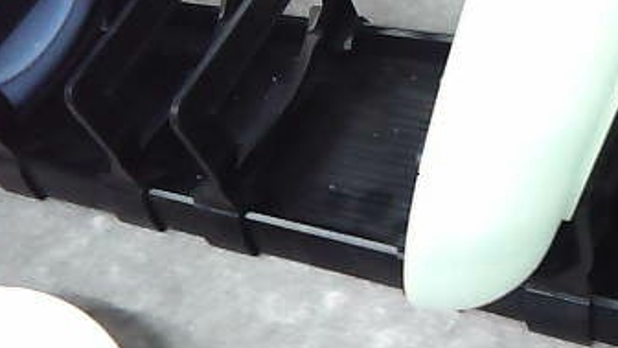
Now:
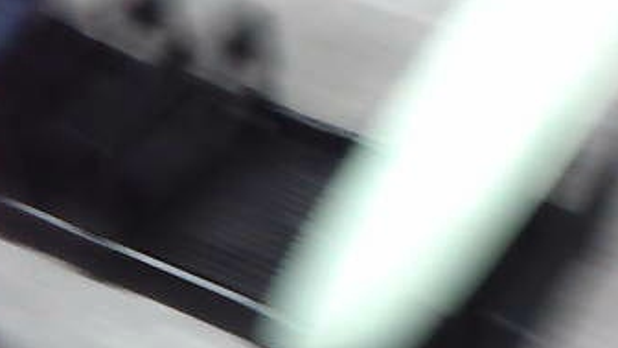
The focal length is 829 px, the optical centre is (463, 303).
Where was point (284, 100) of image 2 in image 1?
[372, 13]
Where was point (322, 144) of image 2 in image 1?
[426, 55]
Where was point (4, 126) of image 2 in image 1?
[97, 105]
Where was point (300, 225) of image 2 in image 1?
[416, 151]
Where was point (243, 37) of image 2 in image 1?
out of view
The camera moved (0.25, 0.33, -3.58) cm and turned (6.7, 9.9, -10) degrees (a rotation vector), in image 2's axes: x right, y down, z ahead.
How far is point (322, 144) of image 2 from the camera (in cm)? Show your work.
Same point in image 1: (426, 55)
Lens distortion: small
Without the rotation = (426, 55) rotated by (-6.7, -9.9, 10) degrees = (319, 139)
Parallax in y = 139 - 144 = -5 px, too small to triangulate
Estimated depth ~ 38.6 cm
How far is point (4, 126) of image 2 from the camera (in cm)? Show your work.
Same point in image 1: (97, 105)
Lens distortion: small
Without the rotation = (97, 105) rotated by (-6.7, -9.9, 10) degrees = (-41, 114)
Parallax in x = -41 - 4 = -45 px
Pixels from centre = -41 - 463 = -504 px
Depth = (focal length * move right - pixels from centre * move ahead) / parallax = (829 * 0.25 - (-504) * (-3.58)) / (-45) = (207.25 - 1804.32) / (-45) = -1597.07 / (-45) = 35.5 cm
